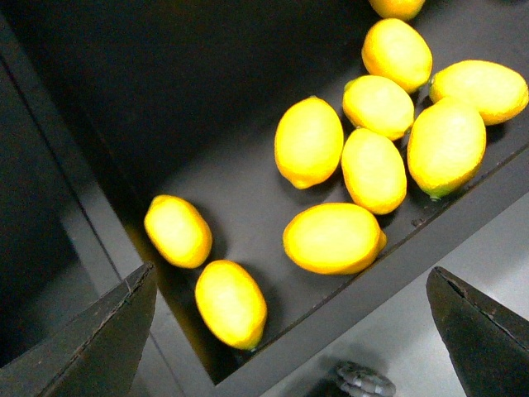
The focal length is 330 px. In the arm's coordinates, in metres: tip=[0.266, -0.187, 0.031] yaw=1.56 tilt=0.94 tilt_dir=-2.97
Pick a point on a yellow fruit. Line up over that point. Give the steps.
Yellow fruit: at (309, 134)
Going straight down, the gripper lands at: (325, 314)
Offset right in the image ≈ -0.005 m
Offset up in the image ≈ 0.153 m
Image right, in the arm's axes = (cos(yaw), sin(yaw)) = (cos(1.56), sin(1.56)) = (0.011, 1.000)
Image up, in the arm's axes = (-sin(yaw), cos(yaw)) = (-1.000, 0.011)
Move = offset right × image right + offset up × image up = -0.005 × (0.011, 1.000) + 0.153 × (-1.000, 0.011) = (-0.153, -0.003) m
Goal = tip + move = (0.266, -0.187) + (-0.153, -0.003) = (0.113, -0.190) m
Length of the move = √((-0.153)² + (-0.003)²) = 0.153 m
Already lined up (within 0.02 m)? 0.153 ≥ 0.02, so no
